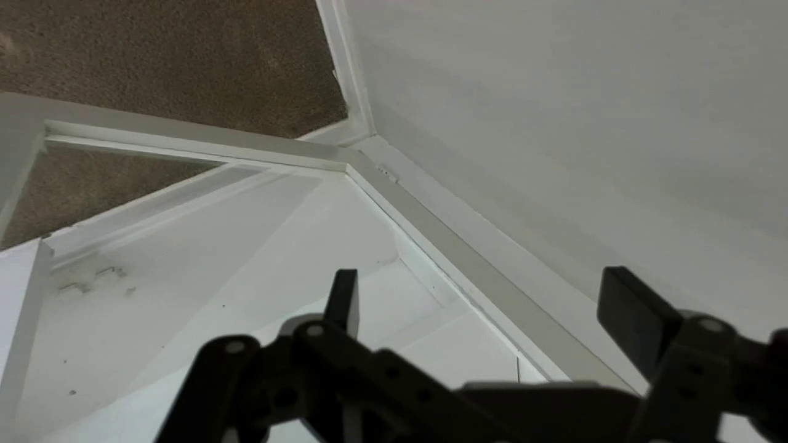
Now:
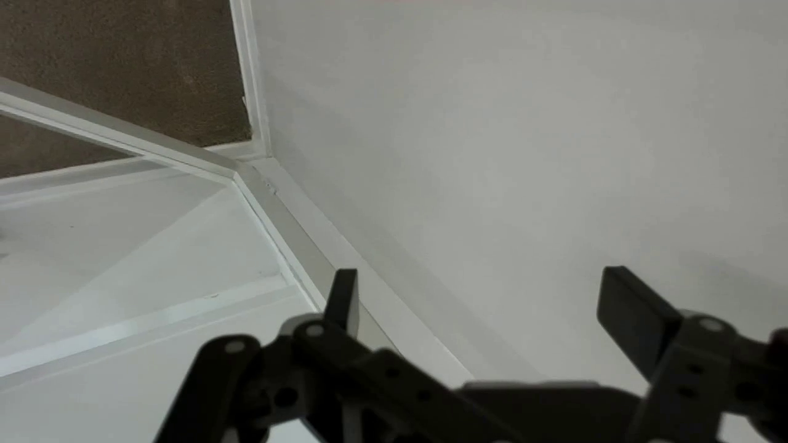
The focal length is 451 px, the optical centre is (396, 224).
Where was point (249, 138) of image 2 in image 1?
[345, 116]
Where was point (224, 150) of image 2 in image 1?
[322, 136]
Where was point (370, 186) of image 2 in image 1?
[562, 179]
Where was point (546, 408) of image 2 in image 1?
on the gripper
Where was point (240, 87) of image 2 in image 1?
[328, 59]
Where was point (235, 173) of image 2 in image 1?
[347, 166]
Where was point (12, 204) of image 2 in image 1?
[128, 238]
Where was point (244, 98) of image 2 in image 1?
[334, 72]
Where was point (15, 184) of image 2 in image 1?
[125, 214]
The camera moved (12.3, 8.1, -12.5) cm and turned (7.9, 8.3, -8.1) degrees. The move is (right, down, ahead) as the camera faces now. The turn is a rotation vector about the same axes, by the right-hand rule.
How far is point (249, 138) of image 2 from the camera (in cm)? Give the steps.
In image 1: (345, 116)
Lens distortion: small
With the camera's turn undone = (345, 116) rotated by (-7.9, -8.3, 8.1) degrees = (291, 167)
Shift in x = 291 - 249 = 42 px
Pixels from centre = 291 - 396 = -105 px
Depth = (focal length · move right - pixels from centre · move ahead) / shift = (451 · 12.3 - (-105) · (-12.5)) / 42 = (5547.3 - 1312.5) / 42 = 4234.8 / 42 = 100.8 cm
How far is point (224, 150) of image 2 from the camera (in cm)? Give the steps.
In image 1: (322, 136)
Lens distortion: small
With the camera's turn undone = (322, 136) rotated by (-7.9, -8.3, 8.1) degrees = (264, 183)
Shift in x = 264 - 224 = 40 px
Pixels from centre = 264 - 396 = -132 px
Depth = (focal length · move right - pixels from centre · move ahead) / shift = (451 · 12.3 - (-132) · (-12.5)) / 40 = (5547.3 - 1650) / 40 = 3897.3 / 40 = 97.4 cm
